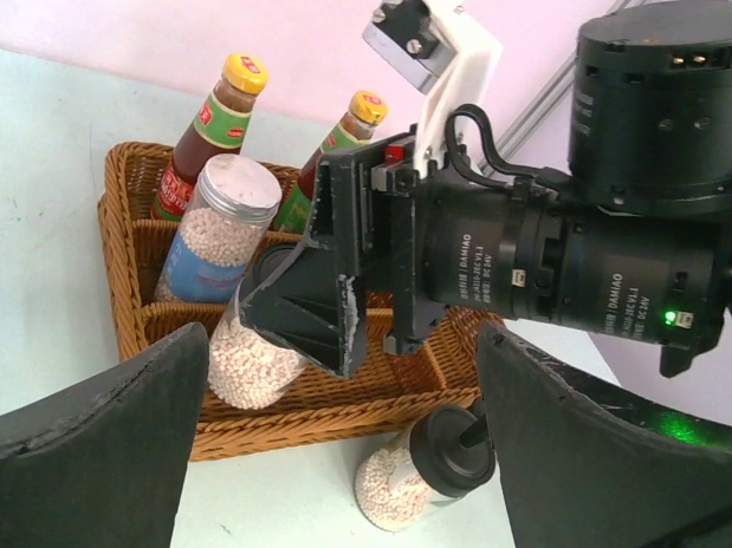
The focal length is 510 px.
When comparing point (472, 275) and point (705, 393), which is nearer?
point (472, 275)

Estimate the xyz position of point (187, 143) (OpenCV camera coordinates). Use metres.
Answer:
(-0.145, -0.106, 0.405)

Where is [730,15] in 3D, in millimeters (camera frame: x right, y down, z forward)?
(104, -74, 148)

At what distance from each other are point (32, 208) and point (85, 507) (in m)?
0.446

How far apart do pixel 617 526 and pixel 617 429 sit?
0.045 feet

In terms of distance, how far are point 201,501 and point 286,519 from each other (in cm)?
6.6

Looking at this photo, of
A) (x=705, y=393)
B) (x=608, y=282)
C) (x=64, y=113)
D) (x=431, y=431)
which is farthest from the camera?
(x=705, y=393)

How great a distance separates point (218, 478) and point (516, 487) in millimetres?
313

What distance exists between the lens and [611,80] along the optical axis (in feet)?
0.497

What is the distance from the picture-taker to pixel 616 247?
186mm

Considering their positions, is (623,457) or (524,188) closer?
(623,457)

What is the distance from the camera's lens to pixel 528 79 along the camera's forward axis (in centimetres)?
87.2

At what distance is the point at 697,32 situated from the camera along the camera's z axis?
142mm

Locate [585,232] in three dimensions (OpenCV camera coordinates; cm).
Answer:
(8.2, -1.6, 19.1)

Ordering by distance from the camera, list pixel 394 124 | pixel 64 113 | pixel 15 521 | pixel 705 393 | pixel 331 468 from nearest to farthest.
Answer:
1. pixel 15 521
2. pixel 331 468
3. pixel 64 113
4. pixel 705 393
5. pixel 394 124

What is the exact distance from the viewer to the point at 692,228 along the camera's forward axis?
178 millimetres

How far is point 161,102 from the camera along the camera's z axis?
61.7 cm

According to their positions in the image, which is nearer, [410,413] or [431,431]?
[431,431]

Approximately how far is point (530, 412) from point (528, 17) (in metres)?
0.808

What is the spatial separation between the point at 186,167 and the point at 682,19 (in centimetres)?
35.4

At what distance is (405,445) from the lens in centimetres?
38.1

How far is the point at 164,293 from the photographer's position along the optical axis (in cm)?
39.8

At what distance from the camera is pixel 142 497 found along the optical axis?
0.322ft
